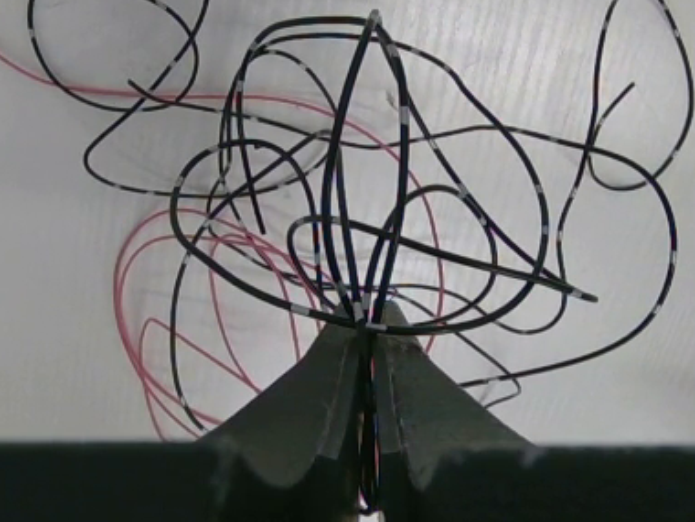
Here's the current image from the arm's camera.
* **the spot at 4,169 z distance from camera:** 9.9 inches.
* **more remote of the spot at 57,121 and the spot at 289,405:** The spot at 57,121.
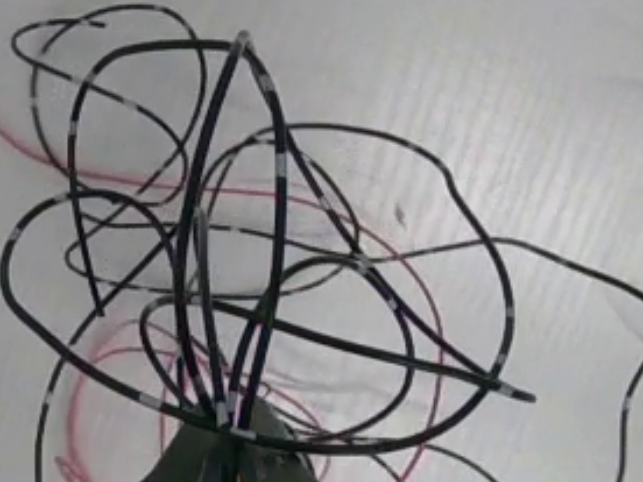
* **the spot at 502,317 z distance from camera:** 11.1 inches.
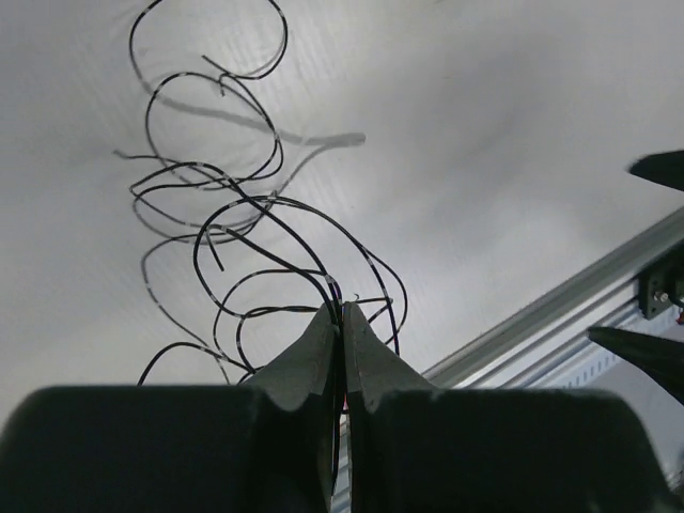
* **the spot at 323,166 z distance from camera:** 10.1 inches.
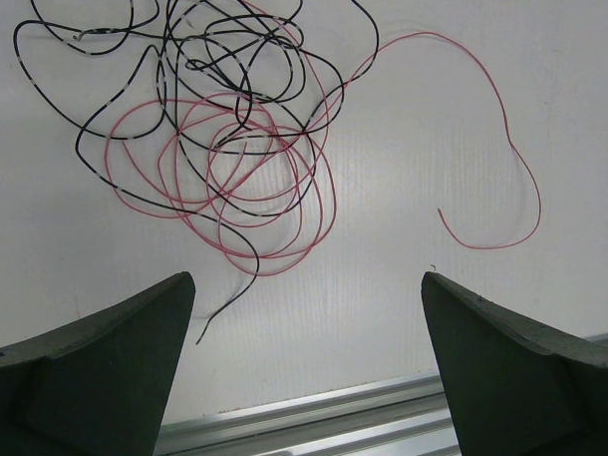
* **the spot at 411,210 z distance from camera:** 12.2 inches.
